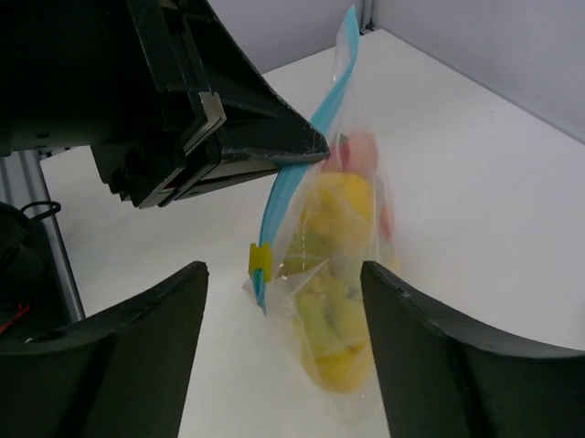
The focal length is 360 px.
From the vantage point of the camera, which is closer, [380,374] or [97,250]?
[380,374]

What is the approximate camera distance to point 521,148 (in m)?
0.53

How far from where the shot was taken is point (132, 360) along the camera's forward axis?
3.06 inches

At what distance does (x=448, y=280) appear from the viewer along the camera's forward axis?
0.41m

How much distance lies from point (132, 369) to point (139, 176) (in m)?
0.08

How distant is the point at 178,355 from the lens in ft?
0.36

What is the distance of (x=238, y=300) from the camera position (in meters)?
0.40

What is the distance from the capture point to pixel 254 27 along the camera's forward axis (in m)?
0.68

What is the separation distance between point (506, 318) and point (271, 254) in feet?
1.06

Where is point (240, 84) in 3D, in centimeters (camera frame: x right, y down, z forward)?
(-2.3, -6.1, 15.9)

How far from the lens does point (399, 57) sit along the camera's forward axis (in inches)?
27.25

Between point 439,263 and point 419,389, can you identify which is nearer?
point 419,389

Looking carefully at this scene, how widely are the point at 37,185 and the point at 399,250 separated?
20.43 inches

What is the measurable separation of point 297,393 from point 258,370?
0.04m

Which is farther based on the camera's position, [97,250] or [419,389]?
[97,250]

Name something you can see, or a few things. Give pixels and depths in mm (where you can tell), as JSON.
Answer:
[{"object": "yellow slider", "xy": [260, 258], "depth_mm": 173}, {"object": "bag", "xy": [343, 247]}]

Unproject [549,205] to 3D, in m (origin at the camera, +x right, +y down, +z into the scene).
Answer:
(0.337, -0.021, 0.463)

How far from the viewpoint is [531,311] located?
37.8cm
